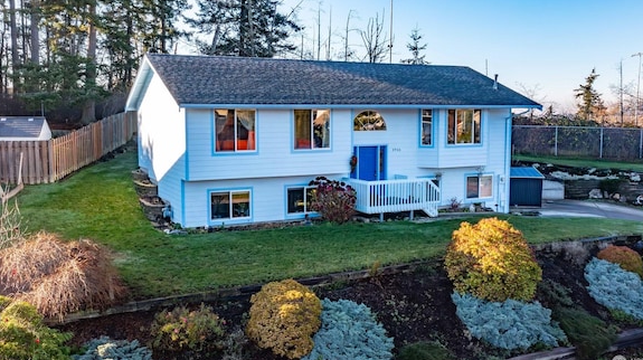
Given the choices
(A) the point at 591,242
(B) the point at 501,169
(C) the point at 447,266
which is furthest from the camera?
(B) the point at 501,169

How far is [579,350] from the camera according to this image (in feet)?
28.7

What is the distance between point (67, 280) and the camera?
23.9 ft

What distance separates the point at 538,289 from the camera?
33.7 ft

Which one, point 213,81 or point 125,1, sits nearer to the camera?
point 213,81

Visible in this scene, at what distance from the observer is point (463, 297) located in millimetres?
9493

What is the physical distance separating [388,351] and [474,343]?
172 cm

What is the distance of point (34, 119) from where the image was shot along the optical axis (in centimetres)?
1911

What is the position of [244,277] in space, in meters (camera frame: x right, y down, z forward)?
(-1.45, 1.84, 9.53)

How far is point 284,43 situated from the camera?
117 feet

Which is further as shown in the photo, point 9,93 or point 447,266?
point 9,93

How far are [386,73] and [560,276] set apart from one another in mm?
11030

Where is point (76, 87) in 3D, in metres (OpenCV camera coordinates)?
(-11.44, -4.31, 23.84)

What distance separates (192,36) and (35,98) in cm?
1449

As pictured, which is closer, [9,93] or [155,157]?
[155,157]

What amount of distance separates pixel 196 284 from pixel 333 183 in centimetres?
743

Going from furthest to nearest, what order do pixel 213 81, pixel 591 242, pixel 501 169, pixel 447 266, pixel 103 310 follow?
1. pixel 501 169
2. pixel 213 81
3. pixel 591 242
4. pixel 447 266
5. pixel 103 310

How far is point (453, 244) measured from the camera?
10462 millimetres

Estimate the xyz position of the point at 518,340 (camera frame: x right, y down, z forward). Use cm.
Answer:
(336, 274, 859)

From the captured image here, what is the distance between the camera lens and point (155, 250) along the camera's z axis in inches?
452

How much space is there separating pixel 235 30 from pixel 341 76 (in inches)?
720

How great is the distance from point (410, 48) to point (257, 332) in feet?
118

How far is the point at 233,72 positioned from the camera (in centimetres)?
1668
